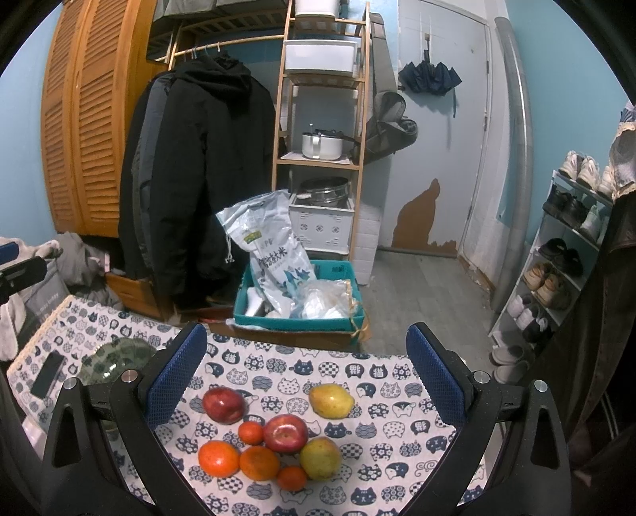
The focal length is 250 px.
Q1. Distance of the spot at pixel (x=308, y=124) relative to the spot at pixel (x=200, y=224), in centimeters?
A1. 63.8 centimeters or so.

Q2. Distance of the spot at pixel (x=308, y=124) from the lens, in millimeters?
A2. Depth: 958 millimeters.

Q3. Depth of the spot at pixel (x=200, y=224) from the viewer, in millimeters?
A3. It's roughly 700 millimeters from the lens.

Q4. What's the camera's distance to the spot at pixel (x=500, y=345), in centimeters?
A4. Close to 88.6 centimeters.

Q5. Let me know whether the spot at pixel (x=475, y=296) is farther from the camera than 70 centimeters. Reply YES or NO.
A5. YES

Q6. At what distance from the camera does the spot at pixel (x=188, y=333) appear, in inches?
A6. 3.7 inches or so.

